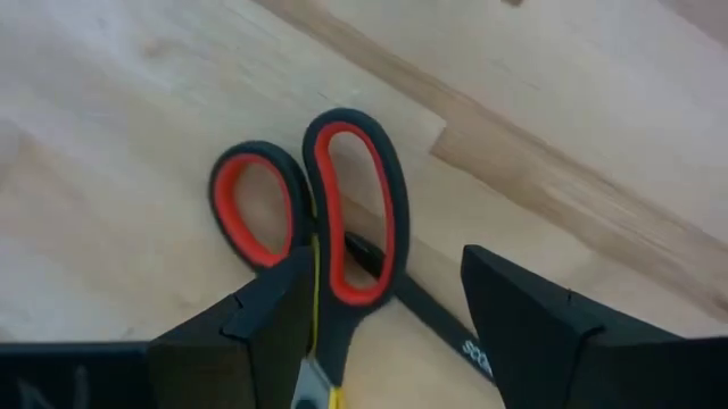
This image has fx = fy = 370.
If the items were numbered upward starting from the bottom of the picture, which of the red-handled scissors seen at 329,216 or the dark pen seen at 432,324 gets the smaller number?
1: the red-handled scissors
2: the dark pen
Answer:
2
Suppose the image is a map with north at the bottom. Is the dark pen seen at 432,324 north of the red-handled scissors seen at 329,216?
1: yes
2: no
Answer:
1
